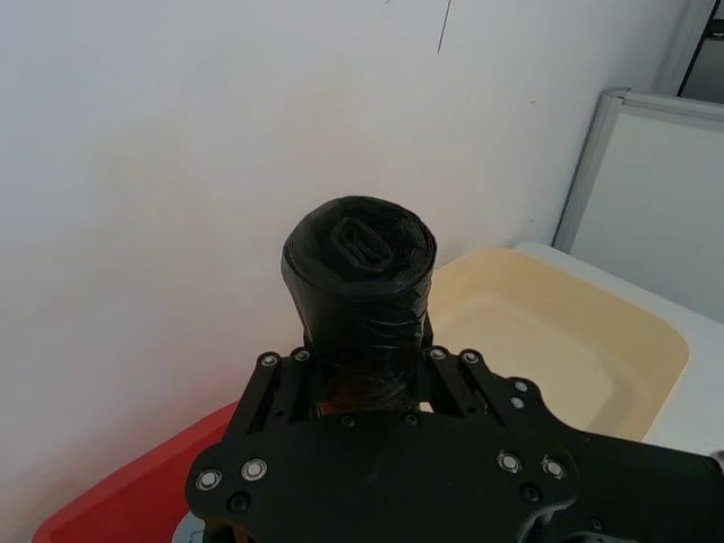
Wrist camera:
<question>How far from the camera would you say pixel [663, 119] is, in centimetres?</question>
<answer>66.8 centimetres</answer>
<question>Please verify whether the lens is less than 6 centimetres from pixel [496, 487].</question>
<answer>no</answer>
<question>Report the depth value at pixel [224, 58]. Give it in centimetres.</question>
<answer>28.0 centimetres</answer>
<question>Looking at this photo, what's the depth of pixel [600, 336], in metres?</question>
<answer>0.516 metres</answer>
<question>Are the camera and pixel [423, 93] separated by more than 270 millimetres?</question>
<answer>yes</answer>
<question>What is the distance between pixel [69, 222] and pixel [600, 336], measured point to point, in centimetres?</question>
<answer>52.9 centimetres</answer>
